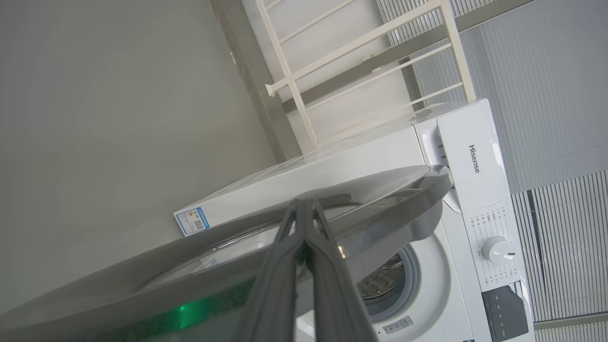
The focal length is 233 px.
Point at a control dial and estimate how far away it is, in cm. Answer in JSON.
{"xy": [493, 249], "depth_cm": 43.9}
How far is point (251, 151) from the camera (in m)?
1.18
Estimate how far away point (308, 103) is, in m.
1.29
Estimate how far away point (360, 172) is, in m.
0.47
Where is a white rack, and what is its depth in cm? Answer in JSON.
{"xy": [352, 47], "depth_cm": 109.5}
